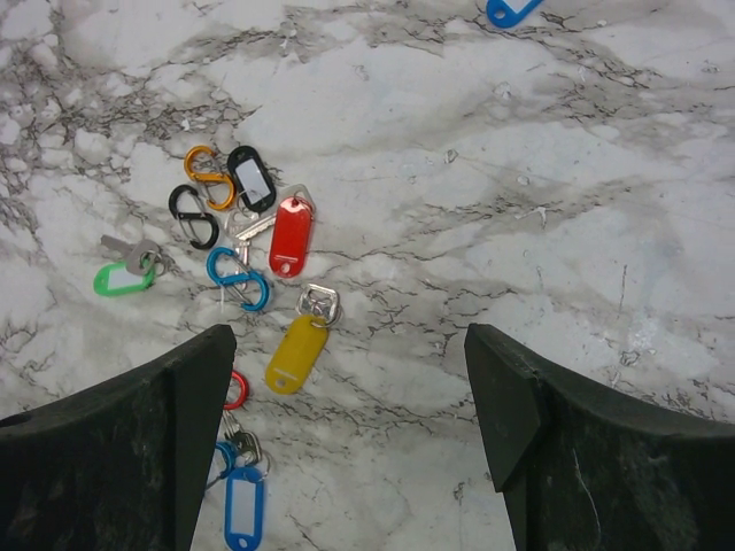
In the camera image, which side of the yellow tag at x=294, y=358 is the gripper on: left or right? right
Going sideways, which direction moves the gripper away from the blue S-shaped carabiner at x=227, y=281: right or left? right
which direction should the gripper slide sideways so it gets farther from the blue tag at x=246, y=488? right
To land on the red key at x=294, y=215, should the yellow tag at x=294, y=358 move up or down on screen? up
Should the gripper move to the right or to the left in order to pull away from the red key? right
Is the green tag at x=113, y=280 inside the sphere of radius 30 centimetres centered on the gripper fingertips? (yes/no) yes
